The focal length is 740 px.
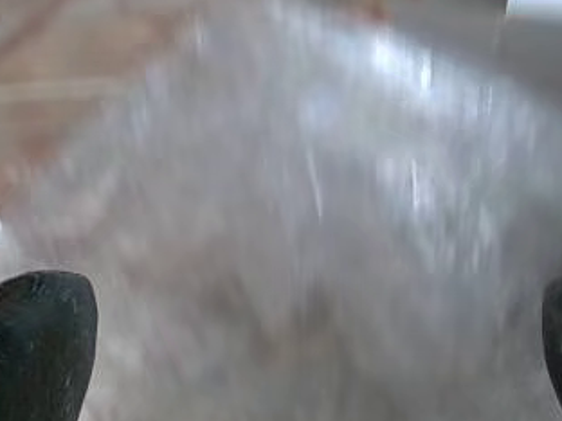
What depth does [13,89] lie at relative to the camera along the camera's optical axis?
38.3cm

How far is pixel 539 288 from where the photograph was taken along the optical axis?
0.12 metres

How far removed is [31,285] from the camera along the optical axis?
0.09 m

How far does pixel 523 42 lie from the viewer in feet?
0.44

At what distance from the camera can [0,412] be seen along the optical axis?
6.6cm

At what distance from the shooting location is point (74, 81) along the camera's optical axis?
15.02 inches

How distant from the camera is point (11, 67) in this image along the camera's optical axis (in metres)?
0.42

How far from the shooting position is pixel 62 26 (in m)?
0.48

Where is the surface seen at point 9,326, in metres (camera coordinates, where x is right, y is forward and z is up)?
(-0.028, 0.075, -0.012)

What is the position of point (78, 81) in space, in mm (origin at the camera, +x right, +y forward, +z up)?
(-105, 381, 67)

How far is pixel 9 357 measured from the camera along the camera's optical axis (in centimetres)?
7.1
